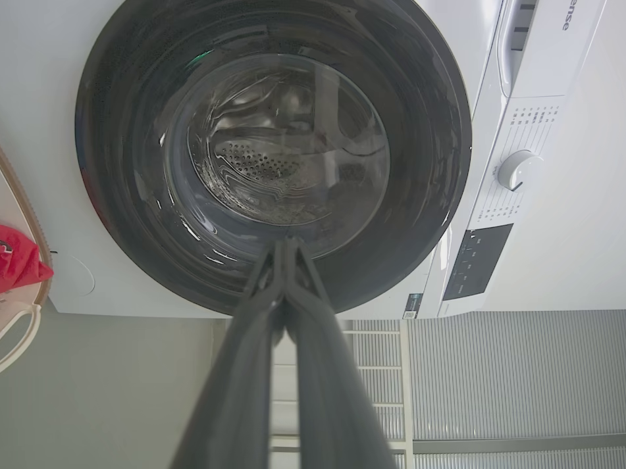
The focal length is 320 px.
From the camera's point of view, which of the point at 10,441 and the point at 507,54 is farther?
the point at 10,441

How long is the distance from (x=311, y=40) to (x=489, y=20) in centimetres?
20.0

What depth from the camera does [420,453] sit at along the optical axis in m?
2.264

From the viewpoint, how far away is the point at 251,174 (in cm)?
49.8

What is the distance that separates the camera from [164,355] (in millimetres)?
1160

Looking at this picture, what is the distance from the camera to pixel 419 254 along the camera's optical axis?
0.475 meters

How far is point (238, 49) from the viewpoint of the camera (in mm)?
363

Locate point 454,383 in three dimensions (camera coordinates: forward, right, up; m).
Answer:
(2.300, 0.979, -1.040)

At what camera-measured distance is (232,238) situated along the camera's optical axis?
53.0 cm

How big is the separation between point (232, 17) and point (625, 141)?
1.869 feet

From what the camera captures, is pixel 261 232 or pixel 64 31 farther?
pixel 261 232

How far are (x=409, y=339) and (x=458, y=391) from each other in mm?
478

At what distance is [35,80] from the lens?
37.2cm

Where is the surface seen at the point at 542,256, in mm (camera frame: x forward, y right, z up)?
(602, 418, -41)

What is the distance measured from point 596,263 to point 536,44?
1.518 ft

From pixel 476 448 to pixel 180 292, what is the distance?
2.596 m

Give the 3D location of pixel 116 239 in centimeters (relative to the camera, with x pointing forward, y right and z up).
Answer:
(45.0, -28.3, -0.7)

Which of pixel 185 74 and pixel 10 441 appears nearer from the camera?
pixel 185 74

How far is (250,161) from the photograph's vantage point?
0.486 m

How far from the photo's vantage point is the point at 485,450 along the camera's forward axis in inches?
88.69

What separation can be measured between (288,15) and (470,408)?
8.758 ft
